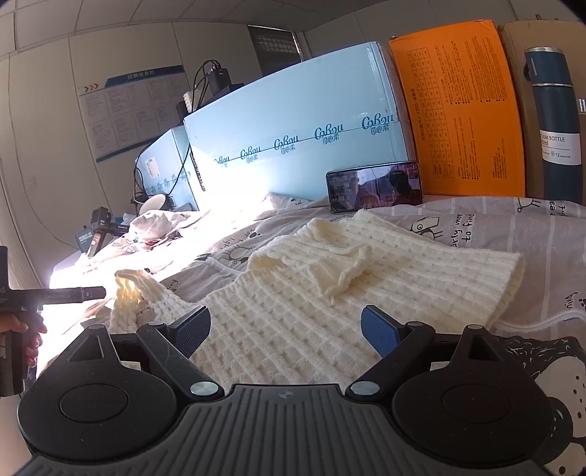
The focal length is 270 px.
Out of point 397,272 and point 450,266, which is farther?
point 397,272

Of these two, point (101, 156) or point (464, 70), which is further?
point (101, 156)

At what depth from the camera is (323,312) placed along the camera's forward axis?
0.203m

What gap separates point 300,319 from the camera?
203 mm

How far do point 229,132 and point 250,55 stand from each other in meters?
3.297

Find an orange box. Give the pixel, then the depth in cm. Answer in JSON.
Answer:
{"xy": [461, 110], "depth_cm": 32.1}

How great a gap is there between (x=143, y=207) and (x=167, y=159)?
0.745ft

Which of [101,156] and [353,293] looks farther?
[101,156]

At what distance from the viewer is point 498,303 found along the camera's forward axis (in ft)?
0.442

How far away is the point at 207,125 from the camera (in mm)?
554

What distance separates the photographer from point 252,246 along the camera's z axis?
0.404 m

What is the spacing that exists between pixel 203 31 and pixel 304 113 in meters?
3.176

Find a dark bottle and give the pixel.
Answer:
(553, 120)

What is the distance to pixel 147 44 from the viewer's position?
1.983m

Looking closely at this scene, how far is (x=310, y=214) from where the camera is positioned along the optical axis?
1.541 feet

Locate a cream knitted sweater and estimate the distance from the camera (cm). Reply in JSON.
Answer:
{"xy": [293, 293], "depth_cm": 24.0}

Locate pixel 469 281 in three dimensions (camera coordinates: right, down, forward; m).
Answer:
(0.132, 0.027, 0.161)

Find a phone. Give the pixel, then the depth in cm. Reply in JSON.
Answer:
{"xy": [373, 186], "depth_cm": 42.4}

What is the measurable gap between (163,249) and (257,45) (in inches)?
145.14

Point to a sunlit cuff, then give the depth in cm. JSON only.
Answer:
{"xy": [126, 293], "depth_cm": 33.5}

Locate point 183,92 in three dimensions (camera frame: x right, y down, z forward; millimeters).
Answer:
(-1049, -1578, 2391)

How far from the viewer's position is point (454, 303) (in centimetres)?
15.4
